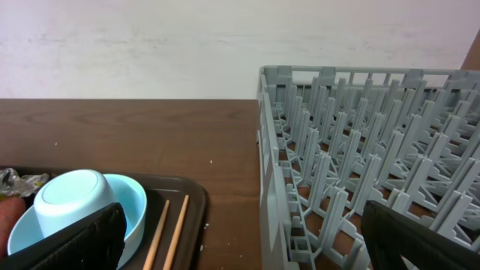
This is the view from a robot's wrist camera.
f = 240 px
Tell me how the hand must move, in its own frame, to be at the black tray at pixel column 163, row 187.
left 0.105 m, down 0.138 m and forward 0.205 m
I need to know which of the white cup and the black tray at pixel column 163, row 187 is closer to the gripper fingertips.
the white cup
